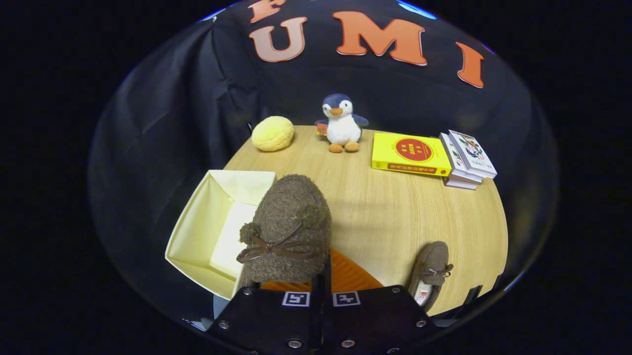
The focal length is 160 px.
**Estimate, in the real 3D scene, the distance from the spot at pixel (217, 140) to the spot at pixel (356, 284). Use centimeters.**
~105.0 cm

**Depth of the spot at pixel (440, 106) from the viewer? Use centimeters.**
~45.5 cm

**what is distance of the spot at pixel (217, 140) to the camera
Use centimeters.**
~80.7 cm

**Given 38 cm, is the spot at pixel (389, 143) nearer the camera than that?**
no

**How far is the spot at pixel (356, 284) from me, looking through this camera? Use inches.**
~3.0 in

